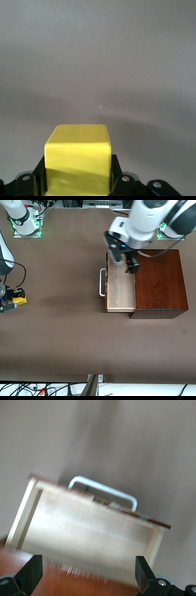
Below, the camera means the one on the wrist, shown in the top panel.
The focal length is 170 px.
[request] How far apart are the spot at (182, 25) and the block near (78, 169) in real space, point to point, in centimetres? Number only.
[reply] 24.6
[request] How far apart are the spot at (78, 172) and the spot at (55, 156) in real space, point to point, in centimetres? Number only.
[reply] 2.2
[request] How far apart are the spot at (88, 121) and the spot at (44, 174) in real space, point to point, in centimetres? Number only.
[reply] 17.5
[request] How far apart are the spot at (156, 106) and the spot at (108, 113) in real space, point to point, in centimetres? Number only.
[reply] 8.0
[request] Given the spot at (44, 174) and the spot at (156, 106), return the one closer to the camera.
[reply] spot at (44, 174)
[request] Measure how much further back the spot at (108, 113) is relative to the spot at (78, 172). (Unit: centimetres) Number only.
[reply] 16.9
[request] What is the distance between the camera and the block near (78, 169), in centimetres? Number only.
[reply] 12.8
